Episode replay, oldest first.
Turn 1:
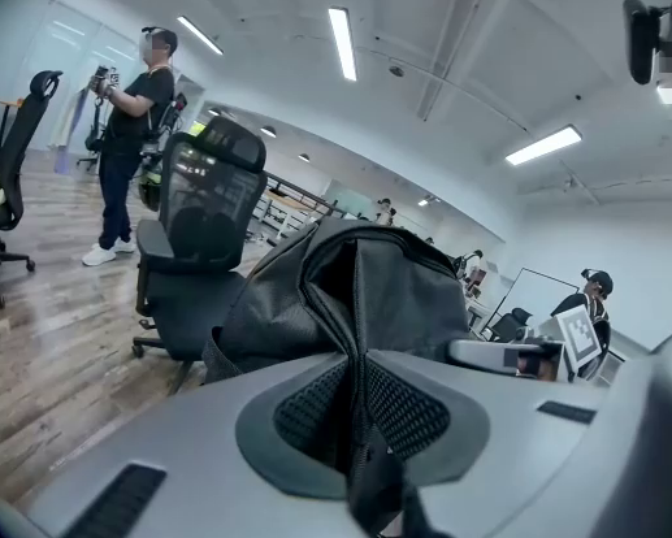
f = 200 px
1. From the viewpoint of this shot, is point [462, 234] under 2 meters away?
no
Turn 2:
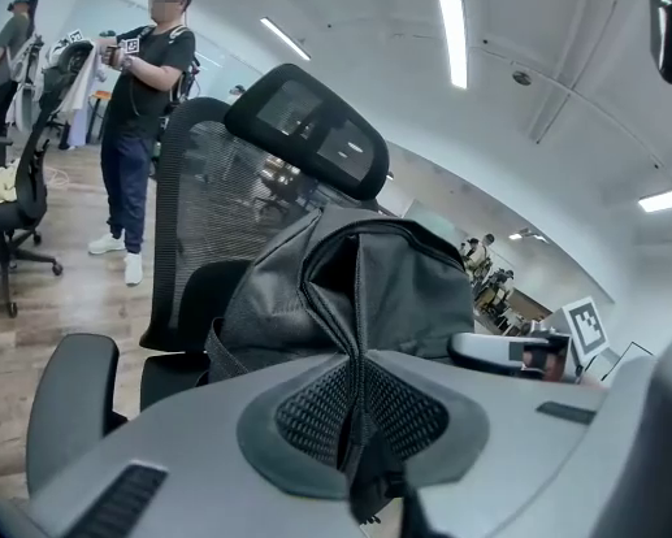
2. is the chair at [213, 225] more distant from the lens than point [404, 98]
no
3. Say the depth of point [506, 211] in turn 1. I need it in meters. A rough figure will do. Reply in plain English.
The camera is 3.0 meters from point [506, 211] in turn 1.
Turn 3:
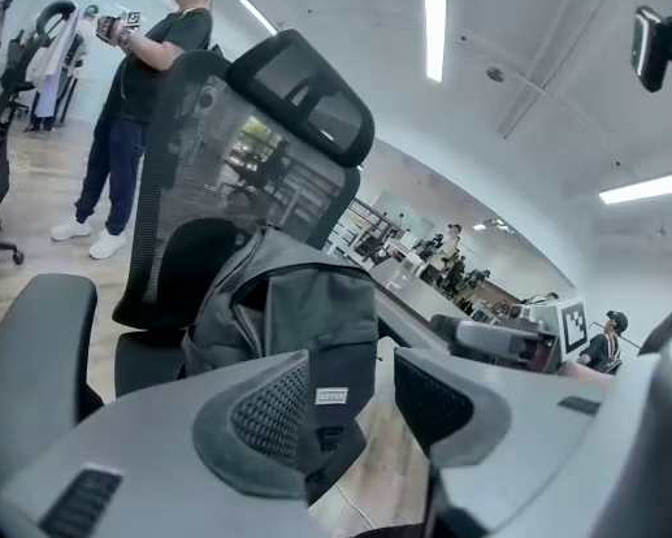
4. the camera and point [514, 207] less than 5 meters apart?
yes
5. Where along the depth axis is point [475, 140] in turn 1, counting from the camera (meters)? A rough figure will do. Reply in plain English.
Around 2.7 meters.
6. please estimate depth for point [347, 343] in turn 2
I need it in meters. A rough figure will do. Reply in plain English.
0.1 meters or so.
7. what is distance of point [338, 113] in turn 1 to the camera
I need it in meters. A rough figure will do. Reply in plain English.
It's about 3.2 meters away.
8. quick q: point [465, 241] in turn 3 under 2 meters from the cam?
no
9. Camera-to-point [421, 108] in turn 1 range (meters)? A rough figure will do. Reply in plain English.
The depth is 2.6 meters.
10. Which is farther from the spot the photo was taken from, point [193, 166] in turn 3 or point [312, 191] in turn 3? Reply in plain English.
It's point [312, 191] in turn 3.
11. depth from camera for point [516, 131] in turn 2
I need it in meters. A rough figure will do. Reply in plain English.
The depth is 1.9 meters.
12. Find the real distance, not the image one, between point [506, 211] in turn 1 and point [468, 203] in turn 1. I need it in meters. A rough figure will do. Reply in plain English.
0.9 meters
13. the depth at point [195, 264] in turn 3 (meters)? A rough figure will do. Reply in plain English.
Depth: 0.4 meters.
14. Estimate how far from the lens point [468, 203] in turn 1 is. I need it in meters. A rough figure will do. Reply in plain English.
It's about 3.1 meters away.
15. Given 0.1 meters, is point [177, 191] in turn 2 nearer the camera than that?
no
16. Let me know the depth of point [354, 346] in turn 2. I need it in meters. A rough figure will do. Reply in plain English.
The depth is 0.1 meters.
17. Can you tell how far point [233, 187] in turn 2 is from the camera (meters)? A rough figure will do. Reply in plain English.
Its depth is about 0.3 meters.
